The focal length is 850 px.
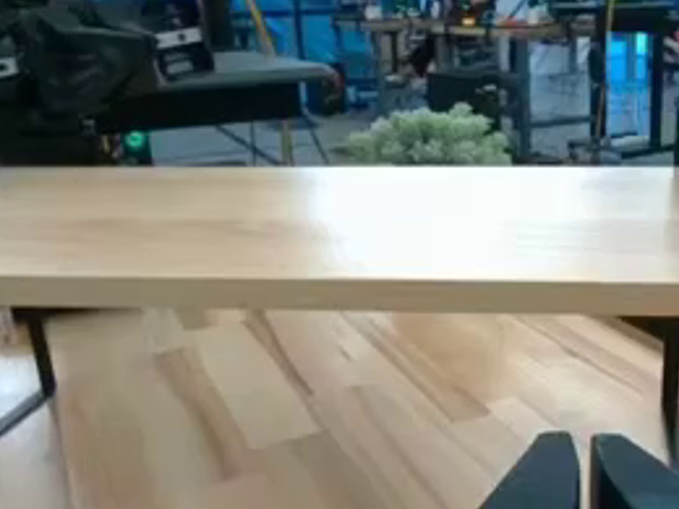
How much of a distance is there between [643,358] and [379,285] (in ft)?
1.05

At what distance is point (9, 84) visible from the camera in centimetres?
55.8

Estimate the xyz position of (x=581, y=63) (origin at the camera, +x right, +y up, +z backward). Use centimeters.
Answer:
(146.1, 115.3, -502.1)

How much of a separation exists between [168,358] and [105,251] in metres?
0.29

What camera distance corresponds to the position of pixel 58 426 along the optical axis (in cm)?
54.0

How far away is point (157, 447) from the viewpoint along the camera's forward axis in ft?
1.65

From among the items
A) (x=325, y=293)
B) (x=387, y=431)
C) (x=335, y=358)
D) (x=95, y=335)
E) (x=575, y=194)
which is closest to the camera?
(x=325, y=293)

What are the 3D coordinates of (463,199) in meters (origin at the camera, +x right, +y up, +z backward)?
(0.058, 0.025, -0.391)

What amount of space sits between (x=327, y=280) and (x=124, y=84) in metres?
0.30

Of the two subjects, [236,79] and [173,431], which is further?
[236,79]

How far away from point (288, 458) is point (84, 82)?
0.849 ft

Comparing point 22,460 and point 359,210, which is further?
point 22,460

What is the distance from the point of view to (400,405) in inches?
20.44

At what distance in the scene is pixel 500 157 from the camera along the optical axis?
2.341 ft

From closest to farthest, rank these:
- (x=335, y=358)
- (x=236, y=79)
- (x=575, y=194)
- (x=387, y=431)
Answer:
(x=575, y=194), (x=387, y=431), (x=335, y=358), (x=236, y=79)

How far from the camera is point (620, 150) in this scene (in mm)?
4713

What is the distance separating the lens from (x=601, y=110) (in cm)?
477.5

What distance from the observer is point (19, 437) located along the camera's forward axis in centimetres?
53.4

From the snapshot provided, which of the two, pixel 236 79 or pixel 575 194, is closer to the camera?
pixel 575 194

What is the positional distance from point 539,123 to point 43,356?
15.414ft

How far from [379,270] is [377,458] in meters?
0.19

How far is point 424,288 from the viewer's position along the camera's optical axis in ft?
0.95

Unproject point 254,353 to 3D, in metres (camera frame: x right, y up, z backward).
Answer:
(-0.057, -0.072, -0.625)
